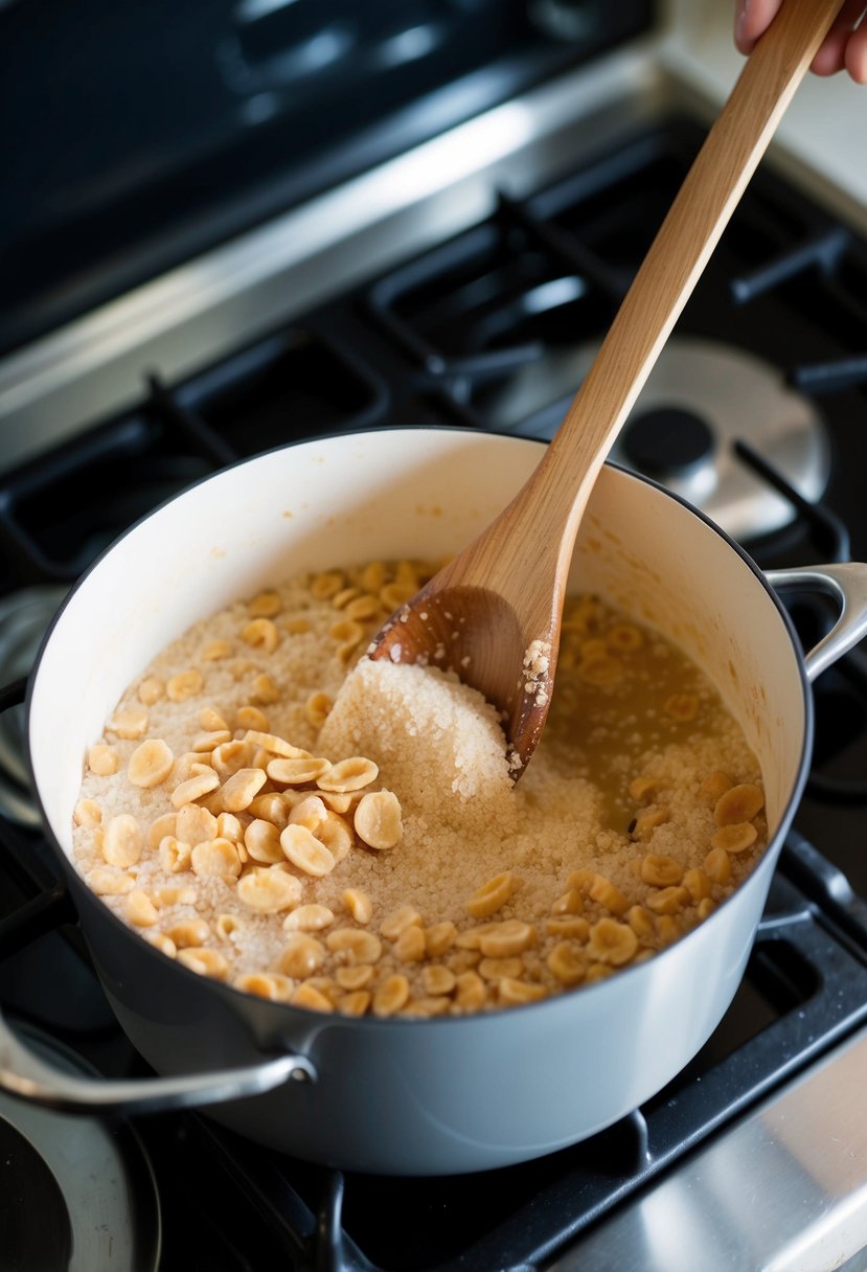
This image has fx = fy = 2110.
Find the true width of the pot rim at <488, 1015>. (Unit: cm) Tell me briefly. About 24.0 centimeters across.
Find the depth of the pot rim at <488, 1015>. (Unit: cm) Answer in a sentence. It's about 62.0 centimeters away.
